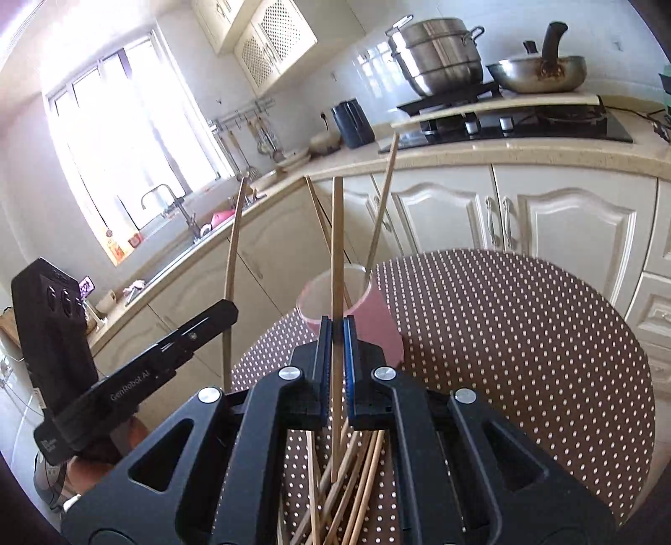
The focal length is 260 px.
From the surface at (259, 220), how far is the dotted table at (524, 336)? Tell me briefly. Best guess: 97.4 centimeters.
Need depth of the dotted table at (524, 336) from the camera. Tell me briefly. Looks like 21.3 centimeters.
Please tell me the depth of the surface at (187, 150) as seen from the camera. Tell me briefly. Roughly 131.6 centimeters.
Where along the depth axis is the surface at (247, 143), counting from the camera? Answer in a sentence. The camera is 142.7 centimeters from the surface at (247, 143).
Distance of the surface at (259, 220) from the lens? Answer in a sentence. It's about 100.8 centimeters away.
Nearer to camera: the surface at (334, 53), or the surface at (454, 343)? Tell me briefly. The surface at (454, 343), it seems.
Depth reading at the surface at (298, 180)? Tell me briefly. Maybe 107.3 centimeters.
What's the as-the-crow-flies distance from the surface at (193, 148) to the surface at (187, 150)? Tell me briefly. Straight line: 4.4 centimeters.
